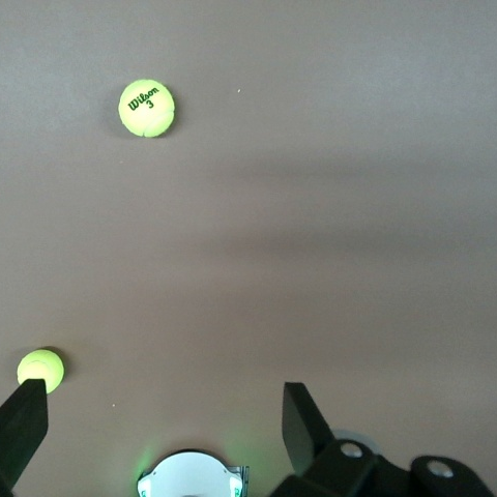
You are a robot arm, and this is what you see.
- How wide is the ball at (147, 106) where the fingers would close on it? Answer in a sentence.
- The ball at (147, 106) has a width of 2.6 inches.
